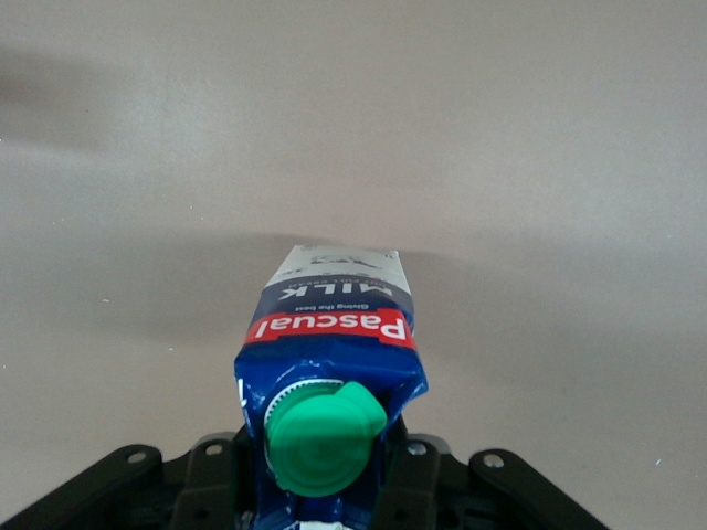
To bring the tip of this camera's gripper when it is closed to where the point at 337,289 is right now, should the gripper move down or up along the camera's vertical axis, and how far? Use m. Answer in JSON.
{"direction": "up", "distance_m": 0.055}

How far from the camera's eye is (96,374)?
404 mm

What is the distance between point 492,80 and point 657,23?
144mm

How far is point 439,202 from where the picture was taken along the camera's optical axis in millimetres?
379

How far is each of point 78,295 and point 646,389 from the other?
55.0 centimetres

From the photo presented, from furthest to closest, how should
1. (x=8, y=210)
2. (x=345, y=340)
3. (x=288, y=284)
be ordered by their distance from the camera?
(x=8, y=210)
(x=288, y=284)
(x=345, y=340)

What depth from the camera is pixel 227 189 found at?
14.70 inches

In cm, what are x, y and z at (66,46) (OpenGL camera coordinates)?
(-23.8, 18.3, -34.9)

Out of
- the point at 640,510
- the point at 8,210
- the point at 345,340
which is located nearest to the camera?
the point at 345,340

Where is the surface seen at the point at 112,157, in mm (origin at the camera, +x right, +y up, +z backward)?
(-211, 97, -366)

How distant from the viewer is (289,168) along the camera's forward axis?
371 millimetres

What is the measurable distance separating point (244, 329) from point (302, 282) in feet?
0.813

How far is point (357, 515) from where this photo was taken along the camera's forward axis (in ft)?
0.397

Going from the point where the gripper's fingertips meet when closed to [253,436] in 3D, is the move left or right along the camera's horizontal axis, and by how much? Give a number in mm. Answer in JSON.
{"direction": "left", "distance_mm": 20}

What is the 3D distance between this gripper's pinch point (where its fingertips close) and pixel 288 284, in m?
0.059

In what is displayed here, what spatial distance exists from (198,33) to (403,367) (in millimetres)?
348

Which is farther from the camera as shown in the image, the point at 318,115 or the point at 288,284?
the point at 318,115

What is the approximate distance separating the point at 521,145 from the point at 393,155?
112 millimetres

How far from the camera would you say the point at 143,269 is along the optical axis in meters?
0.386

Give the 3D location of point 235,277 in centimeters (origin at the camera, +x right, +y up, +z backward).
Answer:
(-11.0, -0.7, -38.9)

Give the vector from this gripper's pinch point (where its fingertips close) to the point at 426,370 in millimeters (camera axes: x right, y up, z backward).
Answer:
(77, -34, -245)

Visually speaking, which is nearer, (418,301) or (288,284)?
(288,284)

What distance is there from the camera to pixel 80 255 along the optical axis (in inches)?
15.04

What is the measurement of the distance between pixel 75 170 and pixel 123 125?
0.192 feet

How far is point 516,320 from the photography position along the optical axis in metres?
0.402

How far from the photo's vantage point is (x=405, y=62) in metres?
0.356
